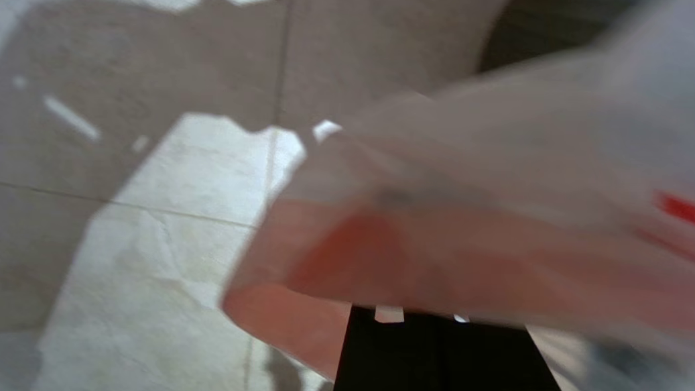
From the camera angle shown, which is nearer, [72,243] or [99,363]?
[72,243]

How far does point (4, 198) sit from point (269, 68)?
26.6 centimetres

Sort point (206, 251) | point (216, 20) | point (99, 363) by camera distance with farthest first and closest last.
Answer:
point (99, 363)
point (206, 251)
point (216, 20)

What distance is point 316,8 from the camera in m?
0.31

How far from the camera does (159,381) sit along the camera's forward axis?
0.49m

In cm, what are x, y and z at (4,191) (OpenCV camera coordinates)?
(-29.4, -0.3, 39.1)

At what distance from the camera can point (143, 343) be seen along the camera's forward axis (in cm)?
46.2

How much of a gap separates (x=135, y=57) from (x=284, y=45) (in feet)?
0.36

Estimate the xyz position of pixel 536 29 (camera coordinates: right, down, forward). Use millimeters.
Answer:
(133, -117, 302)

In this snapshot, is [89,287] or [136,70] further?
[89,287]

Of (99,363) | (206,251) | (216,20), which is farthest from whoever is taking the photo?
(99,363)

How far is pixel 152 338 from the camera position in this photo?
45.7 cm

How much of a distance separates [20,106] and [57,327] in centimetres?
23.1

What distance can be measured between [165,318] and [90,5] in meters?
0.29

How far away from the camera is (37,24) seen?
0.33 metres

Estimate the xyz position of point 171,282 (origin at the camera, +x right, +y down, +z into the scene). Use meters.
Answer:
(-0.167, 0.083, 0.424)

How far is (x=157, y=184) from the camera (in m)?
0.38

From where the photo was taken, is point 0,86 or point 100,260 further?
point 100,260

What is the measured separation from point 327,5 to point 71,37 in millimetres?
187

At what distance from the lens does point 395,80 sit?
1.078 feet

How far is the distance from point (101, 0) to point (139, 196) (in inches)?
6.00

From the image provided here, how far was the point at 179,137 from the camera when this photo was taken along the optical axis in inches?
14.09

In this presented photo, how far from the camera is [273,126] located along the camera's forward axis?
34.9cm
